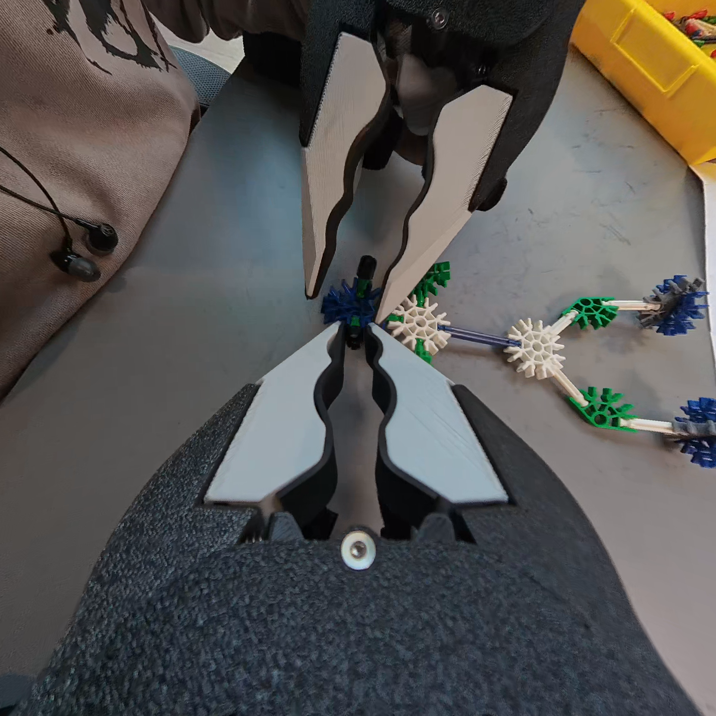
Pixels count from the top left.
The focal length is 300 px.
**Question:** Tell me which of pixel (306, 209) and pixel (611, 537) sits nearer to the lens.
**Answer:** pixel (306, 209)

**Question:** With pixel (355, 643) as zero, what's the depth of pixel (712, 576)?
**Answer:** about 118 millimeters

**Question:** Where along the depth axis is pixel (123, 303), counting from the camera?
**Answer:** about 174 millimeters

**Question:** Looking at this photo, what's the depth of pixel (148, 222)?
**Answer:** about 192 millimeters

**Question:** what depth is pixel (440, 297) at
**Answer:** about 199 millimeters

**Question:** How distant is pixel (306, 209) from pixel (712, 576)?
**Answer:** about 282 millimeters

